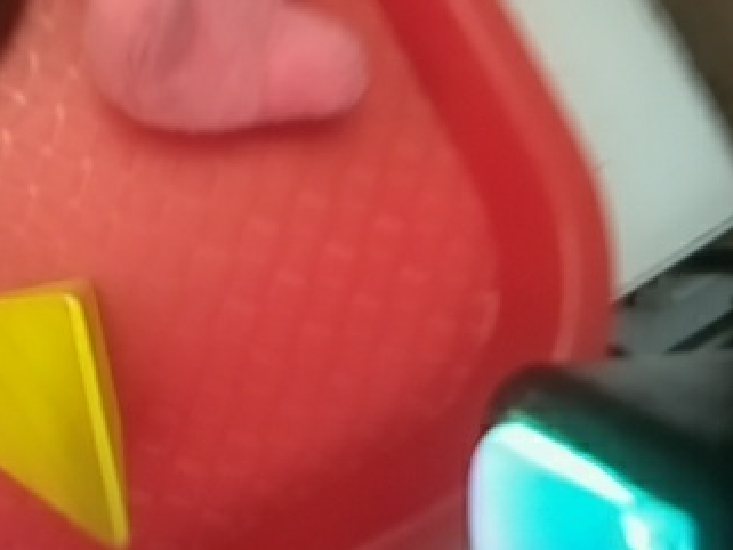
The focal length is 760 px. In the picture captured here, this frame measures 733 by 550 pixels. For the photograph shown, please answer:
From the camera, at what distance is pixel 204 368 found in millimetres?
147

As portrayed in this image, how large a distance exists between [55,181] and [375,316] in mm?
70

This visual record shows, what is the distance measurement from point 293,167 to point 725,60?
11.0 centimetres

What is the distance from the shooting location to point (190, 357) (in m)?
0.146

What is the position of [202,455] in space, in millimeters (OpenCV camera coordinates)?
(-31, 36, 147)

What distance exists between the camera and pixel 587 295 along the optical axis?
0.531ft

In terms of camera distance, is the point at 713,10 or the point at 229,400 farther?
the point at 713,10

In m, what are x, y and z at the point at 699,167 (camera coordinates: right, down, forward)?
(0.078, -0.025, 0.190)

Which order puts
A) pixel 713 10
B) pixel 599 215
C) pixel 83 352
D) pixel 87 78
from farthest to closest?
pixel 713 10 > pixel 599 215 > pixel 87 78 > pixel 83 352

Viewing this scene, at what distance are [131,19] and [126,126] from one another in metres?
0.041

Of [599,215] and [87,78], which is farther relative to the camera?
[599,215]

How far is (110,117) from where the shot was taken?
142 millimetres

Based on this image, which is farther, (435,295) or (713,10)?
(713,10)

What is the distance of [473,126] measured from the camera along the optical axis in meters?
0.161

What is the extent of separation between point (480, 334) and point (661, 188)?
58mm

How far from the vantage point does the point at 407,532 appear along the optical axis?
150 mm

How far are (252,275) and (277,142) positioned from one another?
0.090ft

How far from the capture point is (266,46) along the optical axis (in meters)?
0.127

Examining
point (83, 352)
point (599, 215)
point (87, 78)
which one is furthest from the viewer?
point (599, 215)

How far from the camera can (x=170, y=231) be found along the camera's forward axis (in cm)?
14.5

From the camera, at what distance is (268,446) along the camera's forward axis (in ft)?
0.496

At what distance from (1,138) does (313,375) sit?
78 mm

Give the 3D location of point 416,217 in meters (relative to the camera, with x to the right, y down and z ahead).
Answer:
(0.011, -0.012, 0.162)
